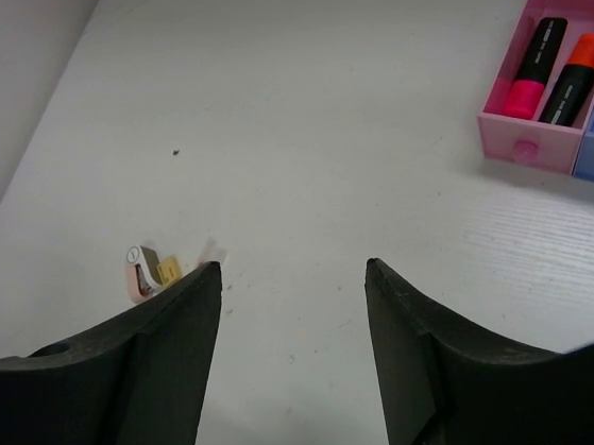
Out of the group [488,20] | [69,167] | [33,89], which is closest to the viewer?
[488,20]

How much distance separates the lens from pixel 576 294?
0.317 m

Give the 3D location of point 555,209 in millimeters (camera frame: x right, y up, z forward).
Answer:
(215, 11, 342)

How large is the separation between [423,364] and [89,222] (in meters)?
0.621

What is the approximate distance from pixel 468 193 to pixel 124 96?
547 mm

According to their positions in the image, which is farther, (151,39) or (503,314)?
(151,39)

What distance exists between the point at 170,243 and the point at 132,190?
119mm

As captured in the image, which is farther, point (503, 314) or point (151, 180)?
point (151, 180)

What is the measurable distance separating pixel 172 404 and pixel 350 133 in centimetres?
39.3

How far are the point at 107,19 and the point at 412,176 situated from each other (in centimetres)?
67.4

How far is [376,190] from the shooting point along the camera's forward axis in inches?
16.54

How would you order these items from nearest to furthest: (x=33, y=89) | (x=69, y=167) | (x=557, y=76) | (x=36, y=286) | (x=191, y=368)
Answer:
(x=191, y=368) → (x=557, y=76) → (x=36, y=286) → (x=69, y=167) → (x=33, y=89)

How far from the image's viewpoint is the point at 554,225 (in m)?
0.338

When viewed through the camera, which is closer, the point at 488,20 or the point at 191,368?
the point at 191,368

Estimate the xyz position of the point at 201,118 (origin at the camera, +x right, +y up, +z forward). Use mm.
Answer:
(-129, 141, 570)

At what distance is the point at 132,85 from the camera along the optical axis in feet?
2.193

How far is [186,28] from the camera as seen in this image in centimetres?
65.2

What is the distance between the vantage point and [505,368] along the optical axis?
0.144 feet

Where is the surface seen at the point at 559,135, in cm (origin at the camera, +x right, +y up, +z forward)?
(18.9, 6.3, 29.4)

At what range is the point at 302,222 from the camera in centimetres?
44.8

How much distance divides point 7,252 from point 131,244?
27.3cm

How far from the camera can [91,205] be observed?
0.619m

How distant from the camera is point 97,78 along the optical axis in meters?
0.722
